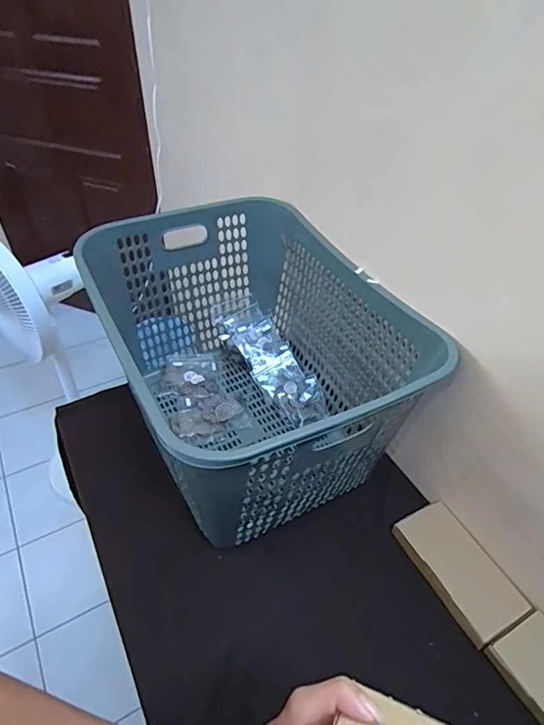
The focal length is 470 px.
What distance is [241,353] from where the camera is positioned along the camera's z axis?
3.416 ft

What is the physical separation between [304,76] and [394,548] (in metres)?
1.452

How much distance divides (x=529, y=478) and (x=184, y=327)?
72.4 cm

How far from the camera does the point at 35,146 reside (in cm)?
212.6

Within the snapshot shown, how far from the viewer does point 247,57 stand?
53.26 inches

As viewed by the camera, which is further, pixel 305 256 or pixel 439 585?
pixel 305 256

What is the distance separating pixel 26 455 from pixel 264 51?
5.403ft

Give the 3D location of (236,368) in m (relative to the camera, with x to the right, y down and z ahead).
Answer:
(-0.081, 0.013, 1.057)

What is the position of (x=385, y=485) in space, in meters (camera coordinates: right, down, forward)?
(0.202, 0.219, 0.832)

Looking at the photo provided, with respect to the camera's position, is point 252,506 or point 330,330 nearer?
point 252,506

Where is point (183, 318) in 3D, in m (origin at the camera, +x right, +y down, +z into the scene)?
(-0.195, -0.097, 1.034)

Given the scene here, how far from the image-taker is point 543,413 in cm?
71.7

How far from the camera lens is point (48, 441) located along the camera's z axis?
6.101ft

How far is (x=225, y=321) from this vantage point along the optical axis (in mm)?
1075

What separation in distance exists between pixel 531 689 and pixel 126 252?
0.927 metres

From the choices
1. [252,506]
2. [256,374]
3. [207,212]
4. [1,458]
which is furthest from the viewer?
[1,458]

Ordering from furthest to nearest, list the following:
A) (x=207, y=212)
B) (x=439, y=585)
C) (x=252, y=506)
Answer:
(x=207, y=212) → (x=439, y=585) → (x=252, y=506)

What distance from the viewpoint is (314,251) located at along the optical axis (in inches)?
37.03

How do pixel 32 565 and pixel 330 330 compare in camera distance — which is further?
pixel 32 565

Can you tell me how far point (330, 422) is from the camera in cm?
54.3

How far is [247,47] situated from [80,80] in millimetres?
785

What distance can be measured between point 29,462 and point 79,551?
455 millimetres

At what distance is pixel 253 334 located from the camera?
3.434 ft
